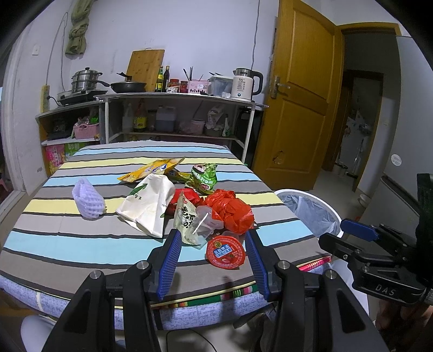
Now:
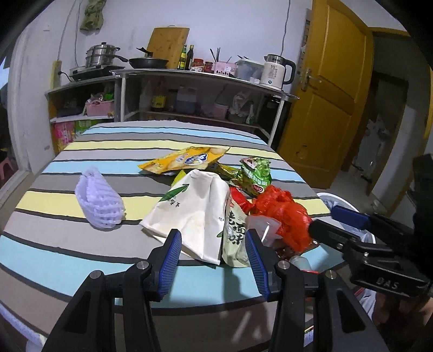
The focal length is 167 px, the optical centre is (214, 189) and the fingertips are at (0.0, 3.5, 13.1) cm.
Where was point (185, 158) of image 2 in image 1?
[152, 169]
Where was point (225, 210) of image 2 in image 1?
[169, 201]
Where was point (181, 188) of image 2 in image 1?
[142, 186]
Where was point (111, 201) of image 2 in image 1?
[96, 198]
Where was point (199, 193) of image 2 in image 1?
[154, 190]
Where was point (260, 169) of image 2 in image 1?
[208, 171]
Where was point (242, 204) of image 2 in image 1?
[191, 199]
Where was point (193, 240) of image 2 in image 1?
[148, 221]
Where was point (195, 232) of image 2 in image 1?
[149, 216]
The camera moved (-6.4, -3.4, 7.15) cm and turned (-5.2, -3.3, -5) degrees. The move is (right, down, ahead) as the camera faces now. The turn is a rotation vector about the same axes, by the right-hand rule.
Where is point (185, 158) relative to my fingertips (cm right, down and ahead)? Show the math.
In image 1: (152, 169)
Lens distortion: too large to triangulate
Depth ~ 25.9 cm
Right of the camera = (x - centre x) * depth / focal length = (185 - 214) * 25.9 / 167 = -4.5 cm
Down from the camera = (y - centre y) * depth / focal length = (158 - 189) * 25.9 / 167 = -4.8 cm
From the fingertips = (right, down, depth) - fingertips = (-4.5, -4.8, 25.9) - (0.0, 3.5, 13.1) = (-4.5, -8.3, 12.8) cm
Between the fingers? no
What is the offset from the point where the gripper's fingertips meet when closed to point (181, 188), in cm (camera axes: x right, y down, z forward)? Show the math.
In image 1: (142, 186)
Lens distortion: too large to triangulate
Depth ~ 17.4 cm
Right of the camera = (x - centre x) * depth / focal length = (181 - 214) * 17.4 / 167 = -3.4 cm
Down from the camera = (y - centre y) * depth / focal length = (188 - 189) * 17.4 / 167 = -0.1 cm
From the fingertips = (right, down, depth) - fingertips = (-3.4, -0.1, 17.4) - (0.0, 3.5, 13.1) = (-3.4, -3.6, 4.3) cm
Between the fingers? no
